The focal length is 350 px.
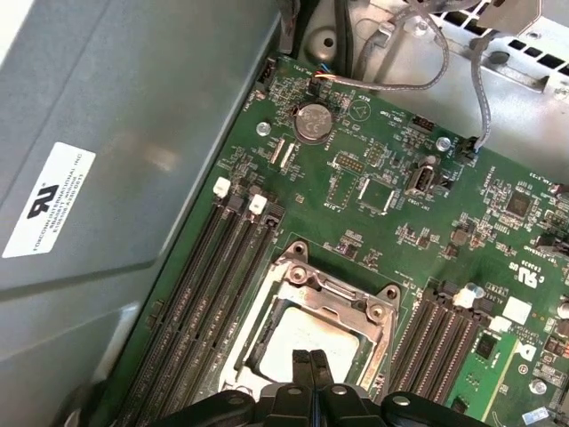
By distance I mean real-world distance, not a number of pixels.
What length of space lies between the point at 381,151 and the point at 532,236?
9.5 centimetres

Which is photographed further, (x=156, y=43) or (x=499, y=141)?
(x=499, y=141)

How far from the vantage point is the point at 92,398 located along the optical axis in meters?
0.188

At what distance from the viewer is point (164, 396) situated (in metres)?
0.188

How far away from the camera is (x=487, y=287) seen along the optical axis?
191 mm

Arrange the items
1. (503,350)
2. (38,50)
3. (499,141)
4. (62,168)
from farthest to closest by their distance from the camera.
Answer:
1. (499,141)
2. (503,350)
3. (62,168)
4. (38,50)

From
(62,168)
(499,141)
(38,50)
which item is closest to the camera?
(38,50)

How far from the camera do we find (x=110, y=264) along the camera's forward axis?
13.5 centimetres

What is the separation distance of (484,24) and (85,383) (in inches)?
10.21

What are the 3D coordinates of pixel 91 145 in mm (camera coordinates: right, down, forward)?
(-51, -19, 92)

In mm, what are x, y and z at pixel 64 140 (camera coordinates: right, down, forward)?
(-52, -18, 82)

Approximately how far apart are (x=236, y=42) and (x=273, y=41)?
1.84 inches

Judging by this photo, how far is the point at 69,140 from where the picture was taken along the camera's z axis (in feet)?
0.273

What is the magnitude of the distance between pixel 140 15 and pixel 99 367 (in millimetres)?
174

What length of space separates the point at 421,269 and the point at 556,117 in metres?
0.127

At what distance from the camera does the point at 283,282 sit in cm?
18.5

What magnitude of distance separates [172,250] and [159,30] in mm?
127

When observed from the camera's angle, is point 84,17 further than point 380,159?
No

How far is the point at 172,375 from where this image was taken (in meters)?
0.188

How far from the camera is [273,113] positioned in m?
0.198

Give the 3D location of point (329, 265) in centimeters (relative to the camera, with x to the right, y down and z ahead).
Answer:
(2.4, 2.6, 19.2)

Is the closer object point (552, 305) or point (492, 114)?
point (552, 305)

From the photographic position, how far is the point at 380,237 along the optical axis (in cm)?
19.3
